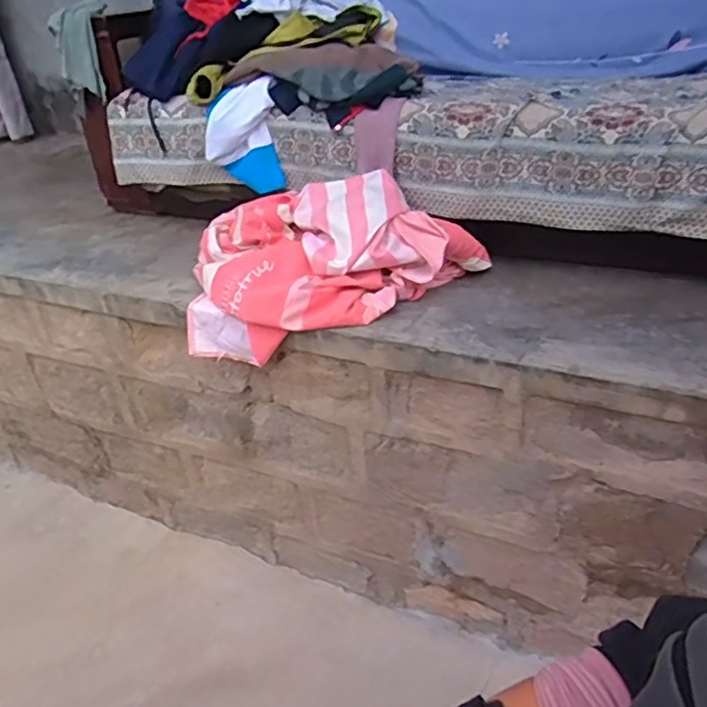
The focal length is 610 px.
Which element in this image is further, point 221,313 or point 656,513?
point 221,313

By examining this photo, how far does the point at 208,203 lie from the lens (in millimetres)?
1711

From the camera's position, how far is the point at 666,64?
148.5 cm

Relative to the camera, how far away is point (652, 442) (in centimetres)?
103.2

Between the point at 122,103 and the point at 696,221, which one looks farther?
the point at 122,103

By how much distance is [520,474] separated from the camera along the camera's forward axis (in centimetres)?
117.6

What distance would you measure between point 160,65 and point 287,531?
1236mm

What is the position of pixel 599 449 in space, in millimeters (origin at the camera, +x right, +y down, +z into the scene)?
(435, 170, 1081)

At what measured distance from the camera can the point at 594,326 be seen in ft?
3.74

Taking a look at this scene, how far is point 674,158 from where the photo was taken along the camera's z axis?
1139 mm

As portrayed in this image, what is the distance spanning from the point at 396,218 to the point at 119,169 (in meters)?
0.86

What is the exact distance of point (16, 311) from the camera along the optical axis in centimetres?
158.5

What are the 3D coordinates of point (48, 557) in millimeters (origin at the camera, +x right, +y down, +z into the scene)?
(-878, 588, 1761)

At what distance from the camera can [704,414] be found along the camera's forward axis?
95.5 cm

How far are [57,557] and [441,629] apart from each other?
1102mm

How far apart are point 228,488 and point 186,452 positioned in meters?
0.15

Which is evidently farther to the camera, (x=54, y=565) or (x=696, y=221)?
(x=54, y=565)

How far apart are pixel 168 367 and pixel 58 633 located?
2.549 ft

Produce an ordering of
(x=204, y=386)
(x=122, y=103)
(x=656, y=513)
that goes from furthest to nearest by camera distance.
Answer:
(x=122, y=103), (x=204, y=386), (x=656, y=513)

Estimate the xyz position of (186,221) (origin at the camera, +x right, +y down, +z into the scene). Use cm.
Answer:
(-48.0, -37.9, 176.2)

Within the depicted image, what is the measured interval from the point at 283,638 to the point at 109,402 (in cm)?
75.4

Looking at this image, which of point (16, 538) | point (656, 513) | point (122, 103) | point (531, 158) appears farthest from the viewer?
point (16, 538)

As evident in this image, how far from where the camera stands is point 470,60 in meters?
1.65
